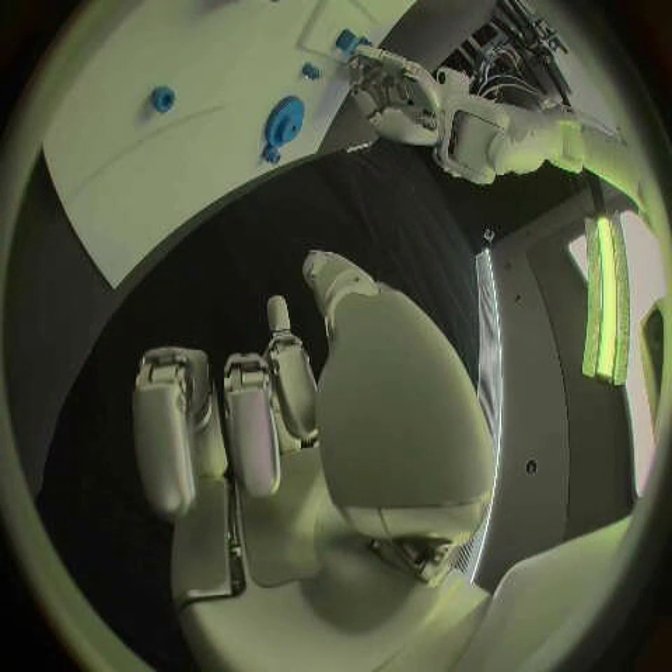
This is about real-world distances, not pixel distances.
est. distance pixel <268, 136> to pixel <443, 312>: 1.31 m.
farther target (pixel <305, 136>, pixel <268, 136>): Pixel <305, 136>.
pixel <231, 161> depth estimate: 0.17 m.
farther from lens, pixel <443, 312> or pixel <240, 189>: Pixel <443, 312>.
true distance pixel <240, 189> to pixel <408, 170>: 1.95 m.
